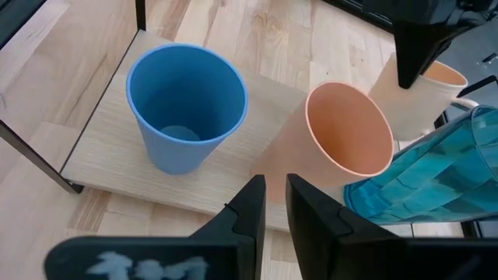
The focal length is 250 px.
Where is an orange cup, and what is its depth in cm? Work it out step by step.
Location: (334, 137)
Edge pixels: (251, 168), (383, 116)
Span in pixels = √((383 − 251)² + (168 − 116)²) = 142 px
Real span ≈ 13.5 cm
Distance from the camera = focal length × real span / span in pixels = 250 × 13.5 / 142 = 23.8 cm
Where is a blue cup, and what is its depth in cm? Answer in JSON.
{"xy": [185, 88], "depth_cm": 22.0}
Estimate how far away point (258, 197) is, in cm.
8.1
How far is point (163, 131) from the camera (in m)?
0.262
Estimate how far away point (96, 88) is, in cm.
30.2
